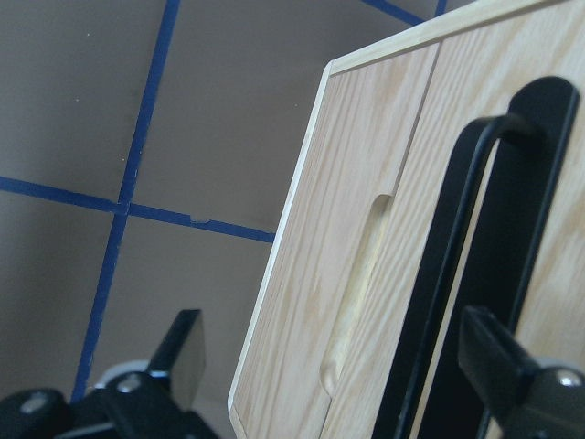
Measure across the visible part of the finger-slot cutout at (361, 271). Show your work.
Real span ≈ 12.4 cm
Opposite edges: (324, 389), (386, 195)
Apparent span = sqrt((386 - 324)^2 + (389 - 195)^2) = 204 px
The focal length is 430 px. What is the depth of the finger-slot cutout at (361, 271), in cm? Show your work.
Distance = focal length * real span / apparent span = 430 * 12.4 / 204 = 26.1 cm
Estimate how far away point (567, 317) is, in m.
0.140
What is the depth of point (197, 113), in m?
0.350
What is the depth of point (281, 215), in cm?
39.0
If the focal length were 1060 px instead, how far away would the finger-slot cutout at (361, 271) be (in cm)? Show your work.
Distance = focal length * real span / apparent span = 1060 * 12.4 / 204 = 64.4 cm
